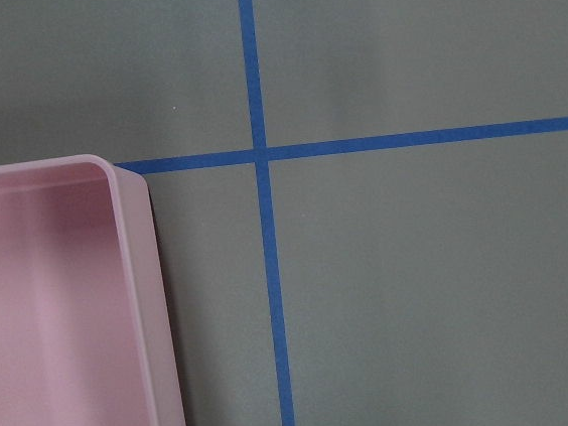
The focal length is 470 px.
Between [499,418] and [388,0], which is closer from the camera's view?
[388,0]

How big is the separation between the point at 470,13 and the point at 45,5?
0.32 metres

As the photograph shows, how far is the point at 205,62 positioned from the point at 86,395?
269mm

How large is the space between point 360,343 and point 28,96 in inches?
12.36

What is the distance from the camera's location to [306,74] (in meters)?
0.35

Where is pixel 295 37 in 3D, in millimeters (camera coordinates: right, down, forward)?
(9, -132, 346)

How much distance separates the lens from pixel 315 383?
0.37 meters

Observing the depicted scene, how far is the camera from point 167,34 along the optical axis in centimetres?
34.1

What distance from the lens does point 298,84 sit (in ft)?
1.15

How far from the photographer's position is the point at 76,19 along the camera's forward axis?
0.34m

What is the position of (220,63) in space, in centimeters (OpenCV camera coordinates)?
(-4.8, -11.1, 34.5)

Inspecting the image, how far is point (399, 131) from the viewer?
357 millimetres

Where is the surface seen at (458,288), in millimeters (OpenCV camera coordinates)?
(139, 60, 371)

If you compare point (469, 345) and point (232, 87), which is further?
point (469, 345)

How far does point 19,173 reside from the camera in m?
0.26

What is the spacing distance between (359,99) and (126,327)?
24.9 centimetres

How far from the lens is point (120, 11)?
33.8 cm

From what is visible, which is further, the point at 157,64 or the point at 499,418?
the point at 499,418

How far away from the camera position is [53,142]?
34.5 cm

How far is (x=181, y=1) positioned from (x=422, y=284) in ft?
0.93

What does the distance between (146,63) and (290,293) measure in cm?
20.5
